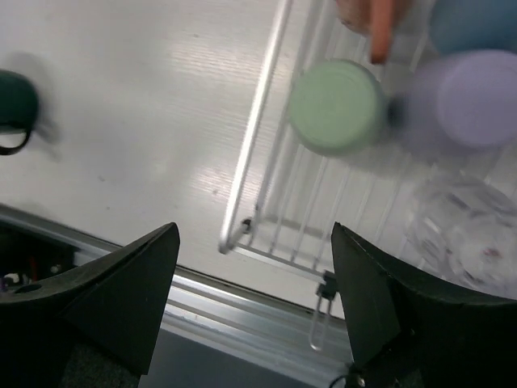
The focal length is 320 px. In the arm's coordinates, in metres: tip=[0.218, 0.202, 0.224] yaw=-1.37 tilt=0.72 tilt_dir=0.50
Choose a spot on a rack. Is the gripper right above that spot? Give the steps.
Rack: pixel (361, 190)
Going straight down, the gripper lands at: (311, 173)
Gap right in the image: about 0.054 m
Gap up in the image: about -0.016 m
Image right, in the arm's axes = (cos(yaw), sin(yaw)) = (cos(-1.37), sin(-1.37)) = (0.199, -0.980)
Image up, in the arm's axes = (-sin(yaw), cos(yaw)) = (0.980, 0.199)
Move = gap right * image right + gap up * image up = 0.054 * (0.199, -0.980) + (-0.016) * (0.980, 0.199) = (-0.005, -0.056) m
Goal = tip + move = (0.218, 0.202) + (-0.005, -0.056) = (0.213, 0.146) m
Length of the move = sqrt((-0.005)^2 + (-0.056)^2) = 0.056 m
Lined up (within 0.02 m)? 0.056 >= 0.02, so no
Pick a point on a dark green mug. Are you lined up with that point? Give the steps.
Dark green mug: pixel (18, 94)
Going straight down, the gripper lands at: (311, 173)
Gap right in the image: about -0.371 m
Gap up in the image: about 0.093 m
Image right, in the arm's axes = (cos(yaw), sin(yaw)) = (cos(-1.37), sin(-1.37)) = (0.199, -0.980)
Image up, in the arm's axes = (-sin(yaw), cos(yaw)) = (0.980, 0.199)
Move = gap right * image right + gap up * image up = -0.371 * (0.199, -0.980) + 0.093 * (0.980, 0.199) = (0.017, 0.382) m
Goal = tip + move = (0.218, 0.202) + (0.017, 0.382) = (0.235, 0.584) m
Length of the move = sqrt(0.017^2 + 0.382^2) = 0.382 m
Lined up (within 0.02 m)? 0.382 >= 0.02, so no
